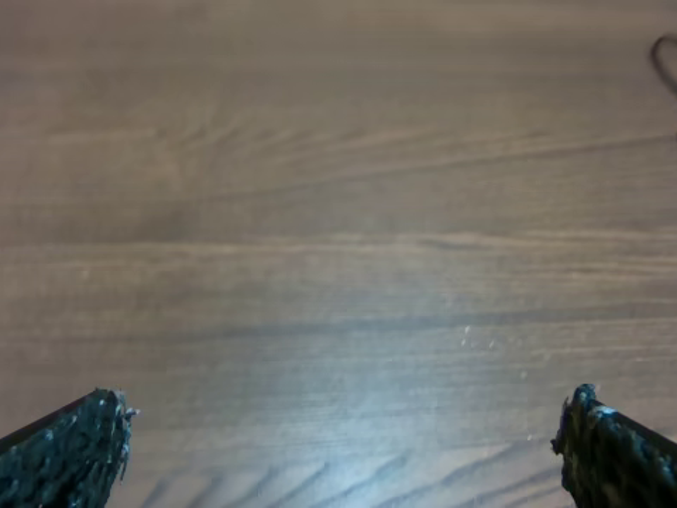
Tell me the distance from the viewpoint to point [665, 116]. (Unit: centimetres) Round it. That's 49 cm.
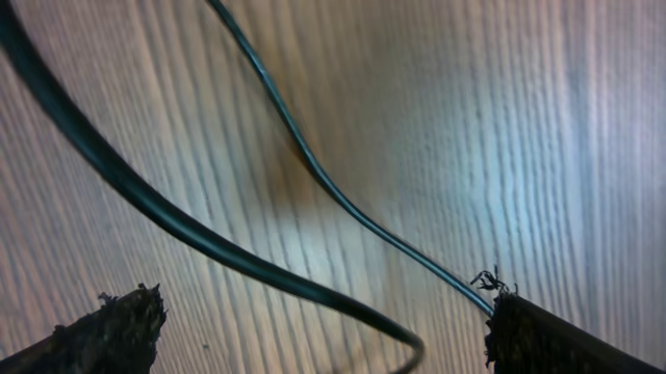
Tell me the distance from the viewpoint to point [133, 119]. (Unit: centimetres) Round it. That's 16 cm.
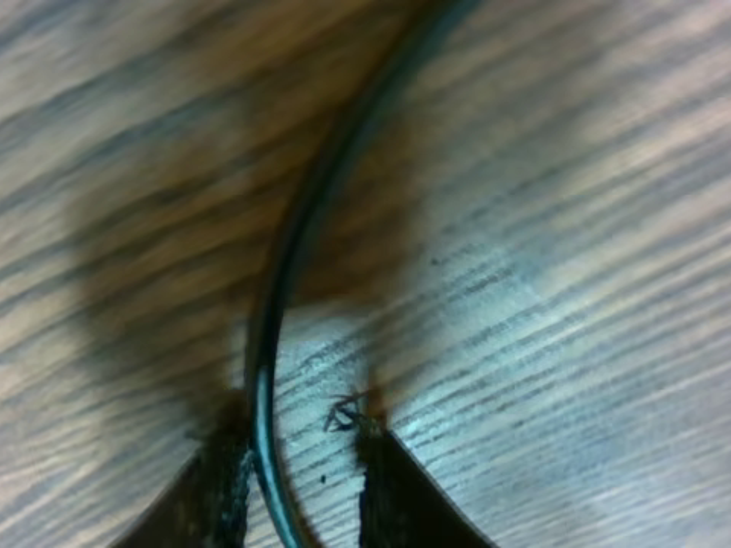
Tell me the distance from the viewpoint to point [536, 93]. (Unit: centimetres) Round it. That's 7 cm.
